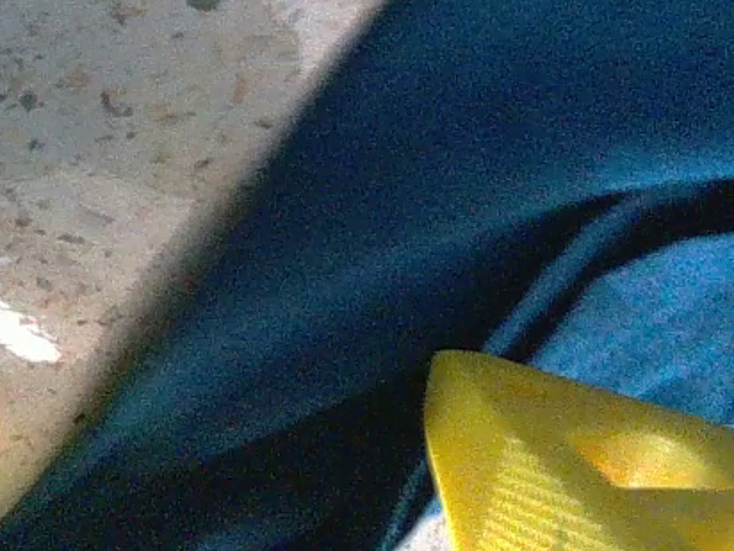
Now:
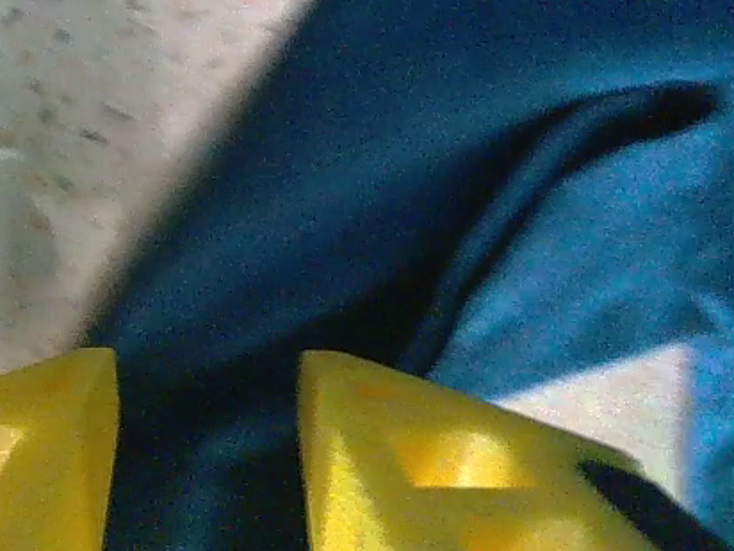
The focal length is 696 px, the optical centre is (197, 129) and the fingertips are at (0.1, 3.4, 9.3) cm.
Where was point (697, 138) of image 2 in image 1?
out of view
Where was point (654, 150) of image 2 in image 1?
[706, 246]
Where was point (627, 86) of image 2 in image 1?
[677, 175]
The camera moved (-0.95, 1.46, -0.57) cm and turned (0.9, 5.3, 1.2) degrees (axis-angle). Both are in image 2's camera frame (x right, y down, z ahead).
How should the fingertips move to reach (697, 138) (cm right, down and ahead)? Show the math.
In image 1: out of view, so can't triangulate
Depth: about 12.9 cm
Right of the camera = (x - centre x) * depth / focal length = (697 - 197) * 12.9 / 696 = 9.3 cm
Down from the camera = (y - centre y) * depth / focal length = (138 - 129) * 12.9 / 696 = 0.2 cm
Offset = (right, down, depth) - fingertips = (9.3, 0.2, 12.9) - (0.1, 3.4, 9.3) = (9.2, -3.2, 3.6) cm
Would closing now pinch that exact spot? no
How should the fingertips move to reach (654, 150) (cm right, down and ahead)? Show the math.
In image 1: (706, 246)
Lens distortion: small
Corrected for the turn = (706, 246) rotated by (-0.9, -5.3, -1.2) degrees = (617, 240)
Shift in y = 240 - 150 = 90 px
Pixels from centre = 240 - 129 = 111 px
Depth = (focal length * move down - pixels from centre * move ahead) / shift = (696 * 1.46 - 111 * (-0.57)) / 90 = (1016.16 - (-63.27)) / 90 = 1079.43 / 90 = 12.0 cm
Right of the camera = (x - centre x) * depth / focal length = (654 - 197) * 12.0 / 696 = 7.9 cm
Down from the camera = (y - centre y) * depth / focal length = (150 - 129) * 12.0 / 696 = 0.4 cm
Offset = (right, down, depth) - fingertips = (7.9, 0.4, 12.0) - (0.1, 3.4, 9.3) = (7.8, -3.0, 2.7) cm
Would closing now pinch that exact spot? no
